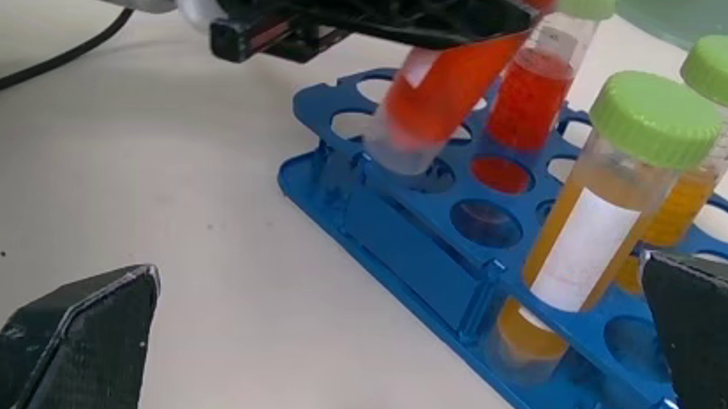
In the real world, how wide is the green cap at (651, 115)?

3.2 centimeters

